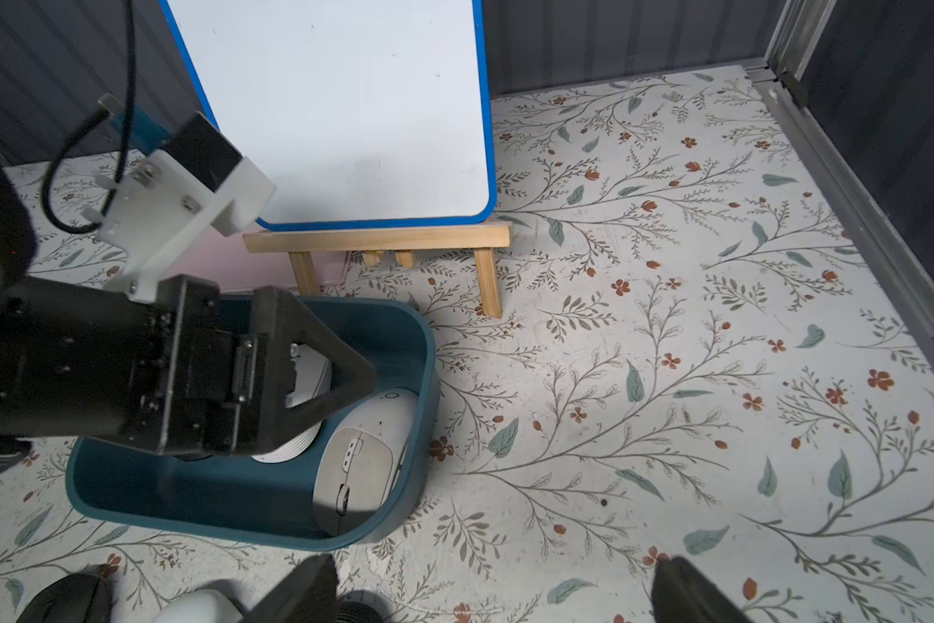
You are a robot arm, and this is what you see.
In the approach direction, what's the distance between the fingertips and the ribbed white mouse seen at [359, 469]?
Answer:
0.144 m
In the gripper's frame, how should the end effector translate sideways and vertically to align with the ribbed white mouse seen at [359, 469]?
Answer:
left by 0.096 m, down by 0.100 m
